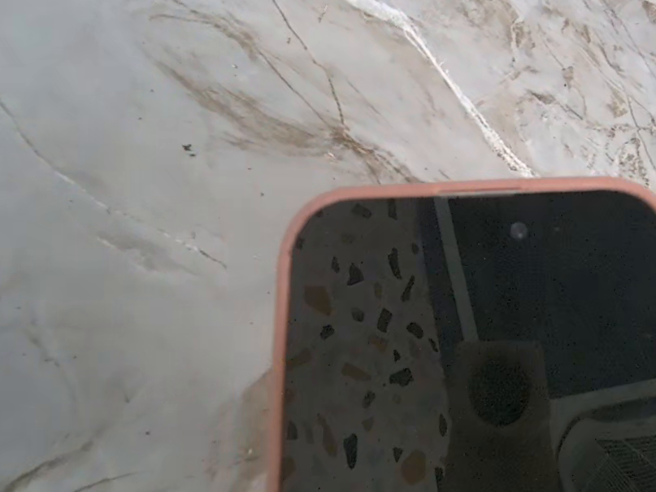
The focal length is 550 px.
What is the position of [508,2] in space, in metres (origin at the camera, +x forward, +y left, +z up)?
(0.395, -0.136, 0.170)

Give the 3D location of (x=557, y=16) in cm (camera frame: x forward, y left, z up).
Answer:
(41.2, -18.3, 17.2)

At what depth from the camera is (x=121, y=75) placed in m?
0.274

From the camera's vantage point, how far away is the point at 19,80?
0.260 meters

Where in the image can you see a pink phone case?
(275,389)

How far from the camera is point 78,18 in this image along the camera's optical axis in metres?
0.278

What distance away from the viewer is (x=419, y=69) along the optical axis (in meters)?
0.337

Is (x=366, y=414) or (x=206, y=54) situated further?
(x=206, y=54)

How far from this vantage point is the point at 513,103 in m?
0.355

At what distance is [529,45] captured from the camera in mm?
386

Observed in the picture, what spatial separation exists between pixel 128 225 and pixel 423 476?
7.64 inches

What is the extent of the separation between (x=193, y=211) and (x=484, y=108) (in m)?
0.189

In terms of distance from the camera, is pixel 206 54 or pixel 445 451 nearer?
pixel 445 451

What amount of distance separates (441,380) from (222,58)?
243 millimetres

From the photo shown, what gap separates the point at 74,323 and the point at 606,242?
0.659 feet

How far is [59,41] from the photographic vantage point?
0.890 ft

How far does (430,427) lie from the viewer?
3.25 inches

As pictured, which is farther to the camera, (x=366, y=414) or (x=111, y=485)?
(x=111, y=485)
